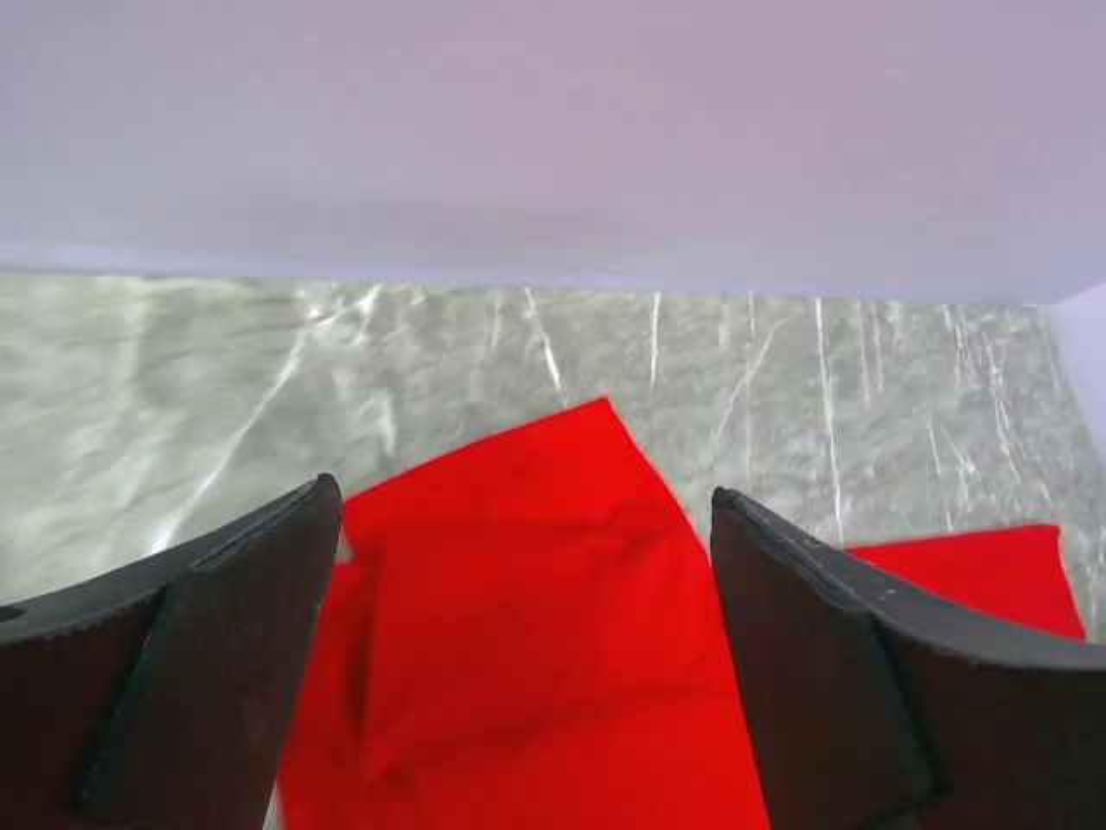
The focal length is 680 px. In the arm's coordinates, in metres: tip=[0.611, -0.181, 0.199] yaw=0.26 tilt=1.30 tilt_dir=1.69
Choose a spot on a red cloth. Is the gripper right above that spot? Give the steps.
Red cloth: at (521, 670)
Going straight down, the gripper lands at: (358, 590)
Gap right in the picture ≈ 0.078 m
Gap up in the picture ≈ -0.029 m
Picture right, in the arm's axes = (cos(yaw), sin(yaw)) = (cos(0.26), sin(0.26)) = (0.966, 0.257)
Picture up, in the arm's axes = (-sin(yaw), cos(yaw)) = (-0.257, 0.966)
Move = gap right · picture right + gap up · picture up = 0.078 · (0.966, 0.257) + (-0.029) · (-0.257, 0.966) = (0.083, -0.008) m
Target = tip + move = (0.611, -0.181) + (0.083, -0.008) = (0.694, -0.189) m
Distance to move = √(0.083² + (-0.008)²) = 0.083 m
Lined up (within 0.02 m)? 0.083 ≥ 0.02, so no
